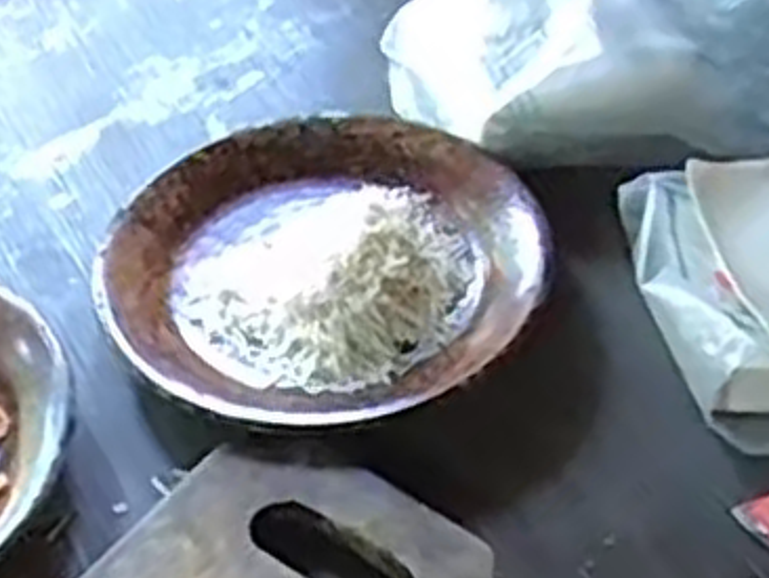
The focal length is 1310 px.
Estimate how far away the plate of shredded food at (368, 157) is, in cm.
56.3
